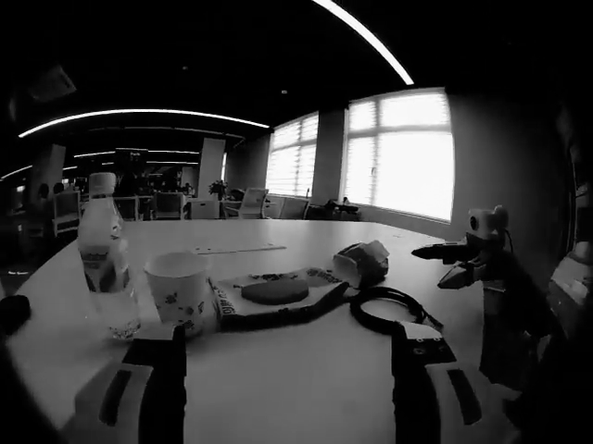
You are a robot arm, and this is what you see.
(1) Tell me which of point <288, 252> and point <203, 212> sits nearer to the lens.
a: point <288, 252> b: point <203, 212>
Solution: a
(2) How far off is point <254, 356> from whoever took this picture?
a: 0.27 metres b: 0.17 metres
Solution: b
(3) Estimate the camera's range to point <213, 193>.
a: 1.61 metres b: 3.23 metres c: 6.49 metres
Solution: b
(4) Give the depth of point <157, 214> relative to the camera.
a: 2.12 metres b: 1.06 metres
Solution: a
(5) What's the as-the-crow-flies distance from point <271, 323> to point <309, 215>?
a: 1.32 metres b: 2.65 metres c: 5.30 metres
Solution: b
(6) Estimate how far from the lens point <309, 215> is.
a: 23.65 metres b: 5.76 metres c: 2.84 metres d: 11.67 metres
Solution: c
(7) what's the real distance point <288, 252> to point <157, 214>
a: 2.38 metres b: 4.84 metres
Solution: a
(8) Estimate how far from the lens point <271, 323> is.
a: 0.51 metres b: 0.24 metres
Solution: b
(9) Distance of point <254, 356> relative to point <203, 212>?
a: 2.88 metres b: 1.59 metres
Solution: a
